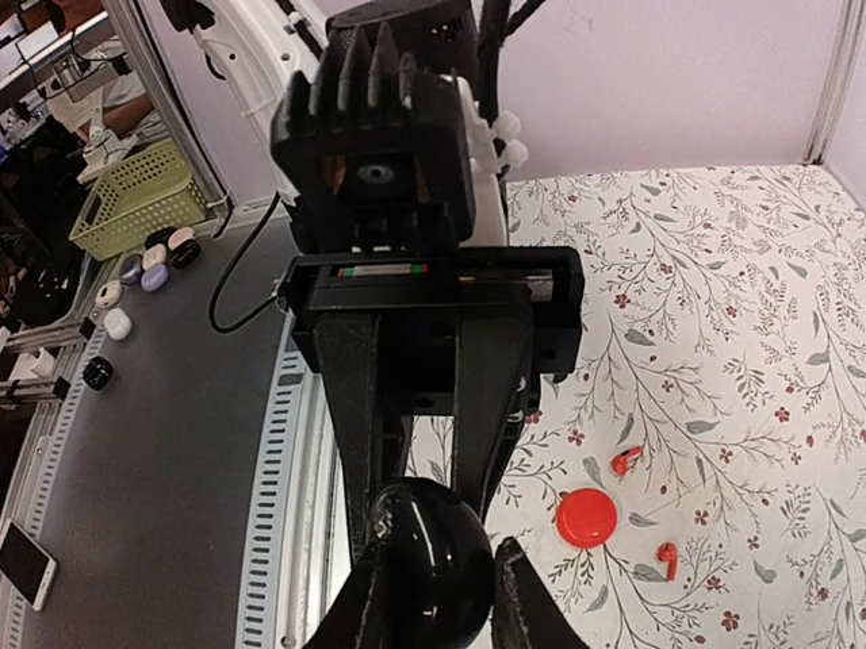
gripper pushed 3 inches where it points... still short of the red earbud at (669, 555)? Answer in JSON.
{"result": true}

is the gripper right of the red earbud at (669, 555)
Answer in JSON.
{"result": false}

